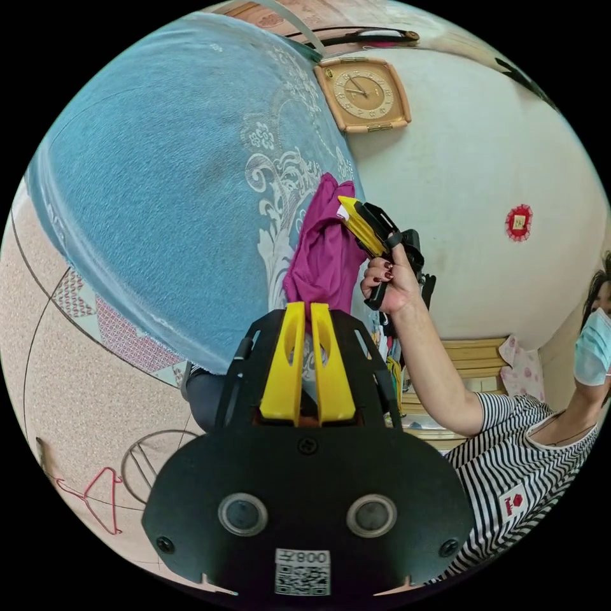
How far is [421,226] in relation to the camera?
130.8 cm

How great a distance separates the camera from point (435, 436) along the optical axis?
5.921ft

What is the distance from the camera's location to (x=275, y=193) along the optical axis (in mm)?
262

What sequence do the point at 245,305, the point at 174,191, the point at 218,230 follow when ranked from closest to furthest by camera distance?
the point at 174,191 → the point at 218,230 → the point at 245,305

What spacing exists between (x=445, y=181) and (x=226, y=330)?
67.28 inches

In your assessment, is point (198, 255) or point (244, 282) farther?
point (244, 282)

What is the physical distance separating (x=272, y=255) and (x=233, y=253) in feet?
0.241

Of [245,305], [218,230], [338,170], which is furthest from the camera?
[338,170]

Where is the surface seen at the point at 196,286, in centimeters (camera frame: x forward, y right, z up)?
(16.4, -11.6, 2.5)

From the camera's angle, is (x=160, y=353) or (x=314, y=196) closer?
(x=314, y=196)

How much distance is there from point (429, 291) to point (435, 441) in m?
2.248

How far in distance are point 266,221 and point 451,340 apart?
3.399 m

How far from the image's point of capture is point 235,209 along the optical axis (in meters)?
0.188

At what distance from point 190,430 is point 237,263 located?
115.9 centimetres

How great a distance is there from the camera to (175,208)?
0.408 ft

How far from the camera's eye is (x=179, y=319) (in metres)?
0.171

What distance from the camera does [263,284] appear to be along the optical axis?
23.7 centimetres

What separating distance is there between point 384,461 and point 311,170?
561 mm

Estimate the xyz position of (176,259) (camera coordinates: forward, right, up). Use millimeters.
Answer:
(141, -126, 49)

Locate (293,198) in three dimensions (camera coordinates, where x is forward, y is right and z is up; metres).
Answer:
(0.316, -0.027, 0.224)

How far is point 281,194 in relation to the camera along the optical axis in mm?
280

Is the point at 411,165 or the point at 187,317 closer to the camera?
the point at 187,317

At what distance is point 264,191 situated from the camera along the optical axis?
0.236 meters
